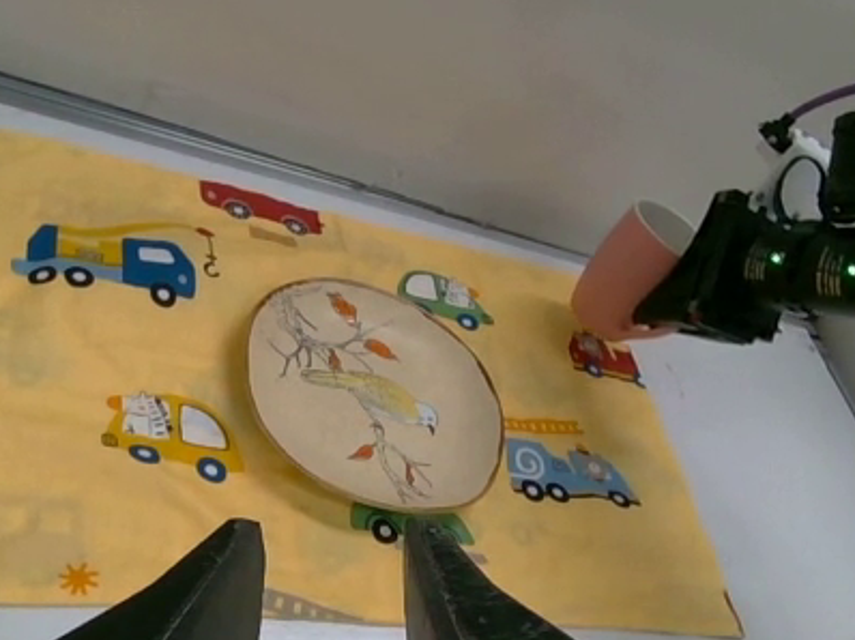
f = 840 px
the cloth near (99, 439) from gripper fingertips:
369 mm
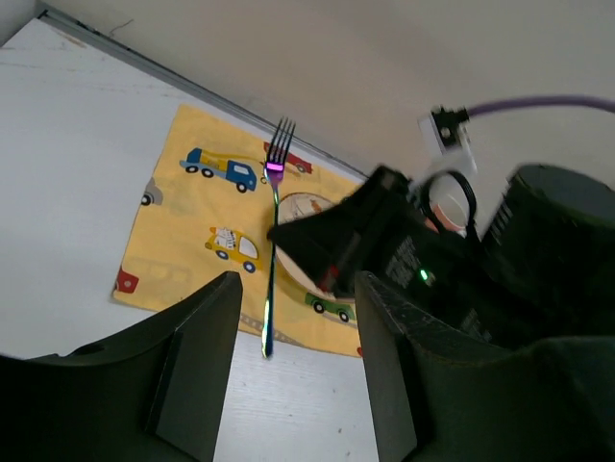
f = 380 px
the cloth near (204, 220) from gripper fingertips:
395 mm
